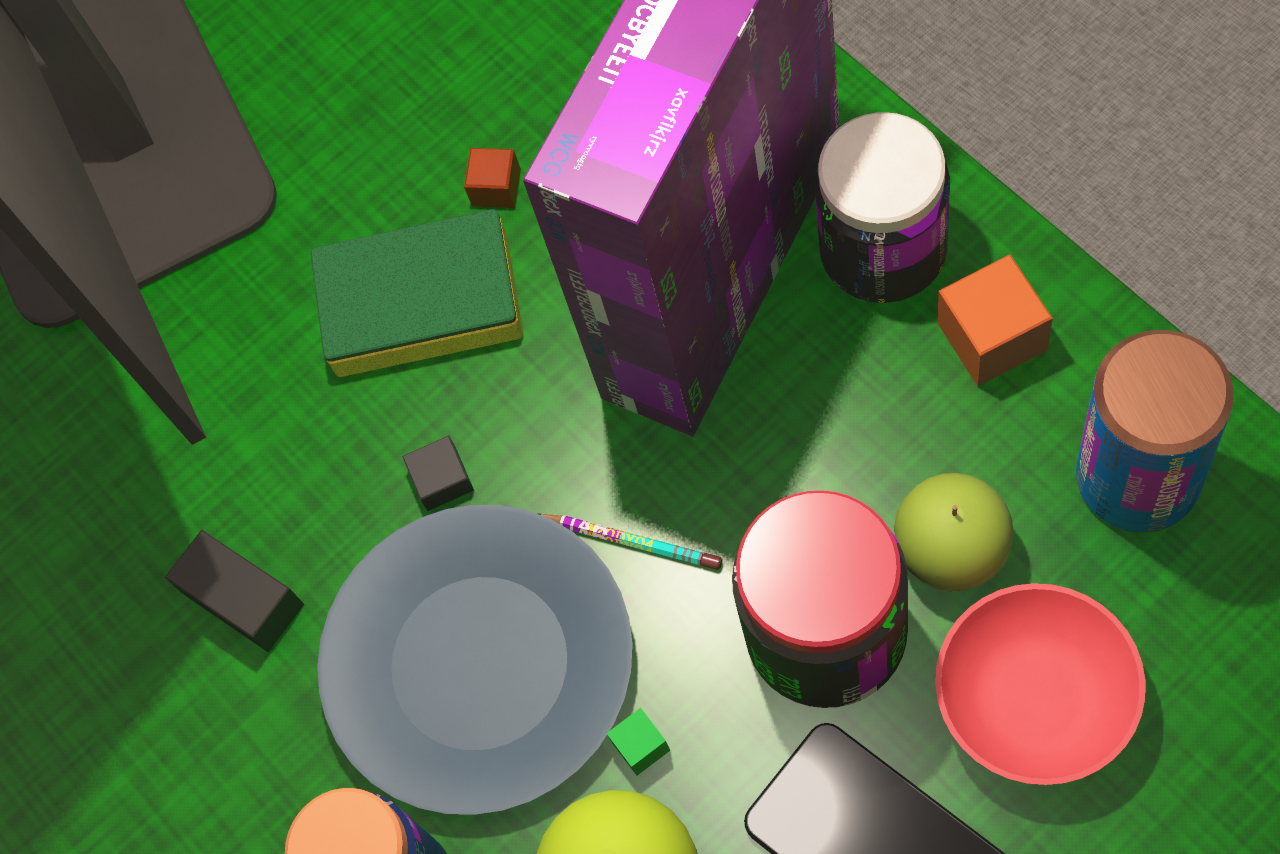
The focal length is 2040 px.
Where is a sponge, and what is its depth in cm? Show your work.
Location: (415, 293)
Opposite edges: (318, 314), (512, 272)
Apparent size = √((512 − 318)² + (314 − 272)²) = 198 px
Real size ≈ 11.3 cm
Depth = focal length × real size ÷ apparent size = 2040 × 11.3 ÷ 198 = 116.4 cm
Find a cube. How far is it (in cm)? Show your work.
Location: (638, 741)
Opposite edges: (623, 720), (654, 762)
Apparent size = √((654 − 623)² + (762 − 720)²) = 52 px
Real size ≈ 2.7 cm
Depth = focal length × real size ÷ apparent size = 2040 × 2.7 ÷ 52 = 105.9 cm
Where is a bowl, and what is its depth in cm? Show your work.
Location: (1040, 684)
Opposite edges: (936, 684), (1144, 684)
Apparent size = 1144 − 936 = 208 px
Real size ≈ 10.4 cm
Depth = focal length × real size ÷ apparent size = 2040 × 10.4 ÷ 208 = 102.0 cm
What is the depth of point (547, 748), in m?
1.067
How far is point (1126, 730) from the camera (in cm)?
101.7
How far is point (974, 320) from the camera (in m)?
1.092
